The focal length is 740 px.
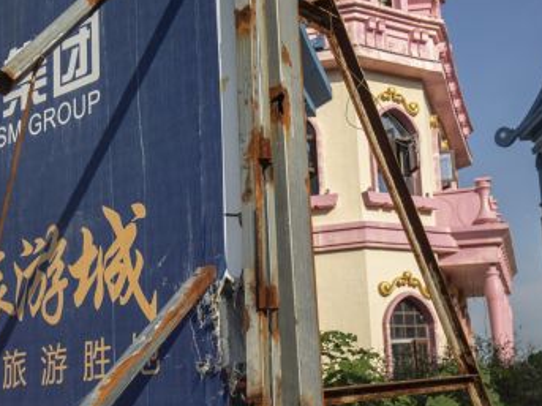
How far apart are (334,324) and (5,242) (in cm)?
952

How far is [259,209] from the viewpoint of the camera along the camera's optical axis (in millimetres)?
2384

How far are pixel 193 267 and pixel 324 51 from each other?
36.2 ft

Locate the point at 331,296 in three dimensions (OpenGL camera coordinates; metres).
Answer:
(1.01, -1.56, -12.22)

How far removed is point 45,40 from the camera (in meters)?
2.21

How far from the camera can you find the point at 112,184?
2.82 m

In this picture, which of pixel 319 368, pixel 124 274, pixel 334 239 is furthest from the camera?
pixel 334 239

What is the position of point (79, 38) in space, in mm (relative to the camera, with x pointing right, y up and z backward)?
(-755, 648, -3027)

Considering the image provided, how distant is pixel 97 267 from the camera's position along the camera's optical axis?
280 cm

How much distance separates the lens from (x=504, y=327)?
14.0 metres

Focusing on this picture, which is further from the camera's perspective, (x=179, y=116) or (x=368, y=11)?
(x=368, y=11)

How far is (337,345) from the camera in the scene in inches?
316

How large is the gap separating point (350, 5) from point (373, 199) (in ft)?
11.2

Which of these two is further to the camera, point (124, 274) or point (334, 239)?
point (334, 239)

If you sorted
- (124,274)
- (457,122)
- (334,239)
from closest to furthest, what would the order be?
(124,274) → (334,239) → (457,122)

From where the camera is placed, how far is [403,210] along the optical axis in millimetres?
3208

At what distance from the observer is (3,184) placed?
3.22m

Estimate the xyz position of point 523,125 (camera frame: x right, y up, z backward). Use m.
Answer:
(9.38, 2.85, -27.20)

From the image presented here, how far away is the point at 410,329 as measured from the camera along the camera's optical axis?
12565 mm

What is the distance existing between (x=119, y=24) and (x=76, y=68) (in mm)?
269

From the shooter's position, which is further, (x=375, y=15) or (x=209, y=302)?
(x=375, y=15)

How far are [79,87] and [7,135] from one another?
19.7 inches

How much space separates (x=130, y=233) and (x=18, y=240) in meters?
0.65
